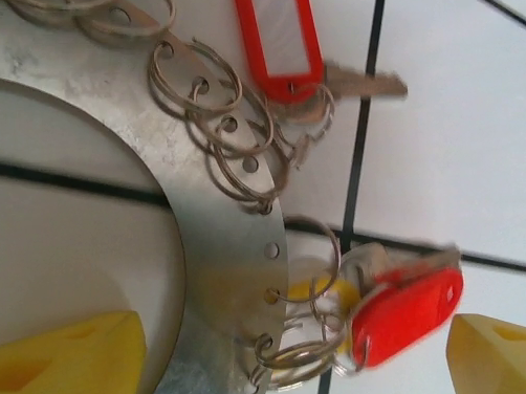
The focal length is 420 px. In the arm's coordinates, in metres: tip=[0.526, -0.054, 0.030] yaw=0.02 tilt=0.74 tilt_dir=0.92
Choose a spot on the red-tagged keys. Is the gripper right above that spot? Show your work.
Red-tagged keys: pixel (402, 310)
Where the gripper would land: (262, 316)
Error right in the image ≈ 0.042 m
Error up in the image ≈ -0.001 m
Image right, in the arm's axes = (cos(yaw), sin(yaw)) = (cos(0.02), sin(0.02)) = (1.000, 0.020)
Image up, in the arm's axes = (-sin(yaw), cos(yaw)) = (-0.020, 1.000)
Move = error right * image right + error up * image up = 0.042 * (1.000, 0.020) + (-0.001) * (-0.020, 1.000) = (0.042, 0.000) m
Goal = tip + move = (0.526, -0.054) + (0.042, 0.000) = (0.568, -0.054) m
Distance to move = sqrt(0.042^2 + 0.000^2) = 0.042 m
Lined up (within 0.02 m)? 0.042 >= 0.02, so no
